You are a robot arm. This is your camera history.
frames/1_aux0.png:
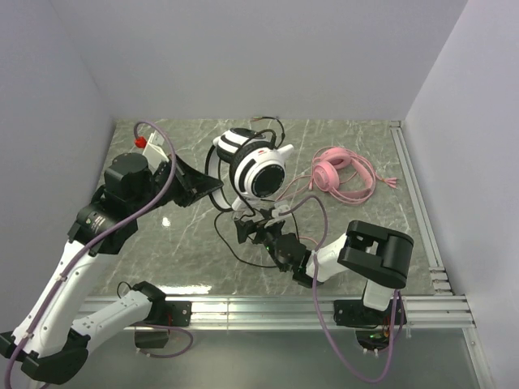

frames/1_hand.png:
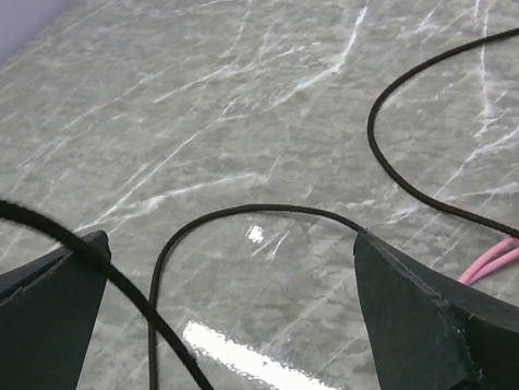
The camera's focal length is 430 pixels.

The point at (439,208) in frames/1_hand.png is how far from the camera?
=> approx. 10.3 inches
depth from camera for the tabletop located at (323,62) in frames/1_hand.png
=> approx. 15.2 inches
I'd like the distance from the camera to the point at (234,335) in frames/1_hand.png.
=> approx. 9.8 inches
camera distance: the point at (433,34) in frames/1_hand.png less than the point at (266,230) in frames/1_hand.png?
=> no
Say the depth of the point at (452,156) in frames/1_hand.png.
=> approx. 11.3 inches
